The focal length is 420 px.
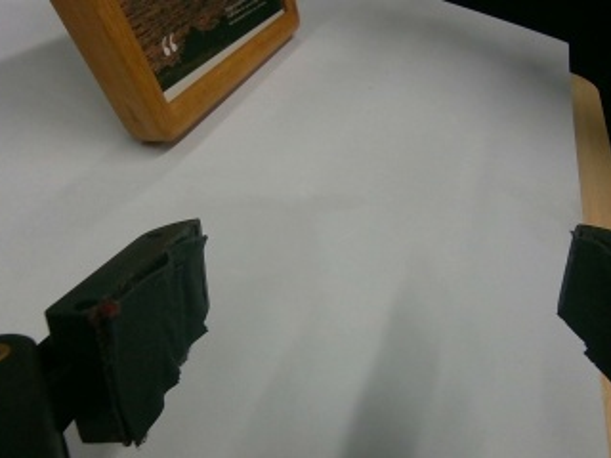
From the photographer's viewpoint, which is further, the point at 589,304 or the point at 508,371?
the point at 508,371

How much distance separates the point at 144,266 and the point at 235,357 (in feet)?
0.24

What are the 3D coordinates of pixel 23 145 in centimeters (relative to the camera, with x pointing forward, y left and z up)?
(19.4, 12.3, 3.7)

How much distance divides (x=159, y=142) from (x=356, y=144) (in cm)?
10.1

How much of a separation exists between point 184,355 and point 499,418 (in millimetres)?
109

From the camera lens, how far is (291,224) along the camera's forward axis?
18.3cm

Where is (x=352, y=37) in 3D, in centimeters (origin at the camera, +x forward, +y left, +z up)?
(32.8, -3.8, 15.3)

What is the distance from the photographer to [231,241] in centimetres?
17.2

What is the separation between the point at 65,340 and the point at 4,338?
0.036 ft

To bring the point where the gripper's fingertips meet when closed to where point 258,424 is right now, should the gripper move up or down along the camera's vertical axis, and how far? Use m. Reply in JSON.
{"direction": "down", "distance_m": 0.051}

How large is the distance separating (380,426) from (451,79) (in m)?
0.26

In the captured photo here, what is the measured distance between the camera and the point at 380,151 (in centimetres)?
22.9

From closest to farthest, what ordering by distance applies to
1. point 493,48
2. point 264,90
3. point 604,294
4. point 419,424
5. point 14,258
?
point 604,294 < point 419,424 < point 14,258 < point 264,90 < point 493,48

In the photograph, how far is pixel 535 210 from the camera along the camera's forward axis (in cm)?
21.3

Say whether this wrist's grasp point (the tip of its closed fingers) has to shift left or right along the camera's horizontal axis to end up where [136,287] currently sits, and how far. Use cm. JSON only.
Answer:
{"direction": "left", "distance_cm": 4.8}

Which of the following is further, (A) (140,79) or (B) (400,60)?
(B) (400,60)

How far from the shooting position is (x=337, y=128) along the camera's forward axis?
238mm

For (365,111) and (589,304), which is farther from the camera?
(365,111)

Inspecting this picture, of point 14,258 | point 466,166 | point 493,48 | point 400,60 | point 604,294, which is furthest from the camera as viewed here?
point 493,48

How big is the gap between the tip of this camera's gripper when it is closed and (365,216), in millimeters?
82

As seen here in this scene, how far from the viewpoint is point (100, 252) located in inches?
6.32

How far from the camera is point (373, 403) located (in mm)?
134

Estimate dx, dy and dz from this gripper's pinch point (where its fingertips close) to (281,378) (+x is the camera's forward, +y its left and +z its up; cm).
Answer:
(2.4, 2.8, -4.1)

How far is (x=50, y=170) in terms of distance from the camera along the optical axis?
0.19 m

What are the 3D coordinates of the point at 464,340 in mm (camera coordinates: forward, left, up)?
(154, -61, -43)

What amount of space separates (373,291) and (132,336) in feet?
0.36

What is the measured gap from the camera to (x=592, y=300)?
0.259 feet
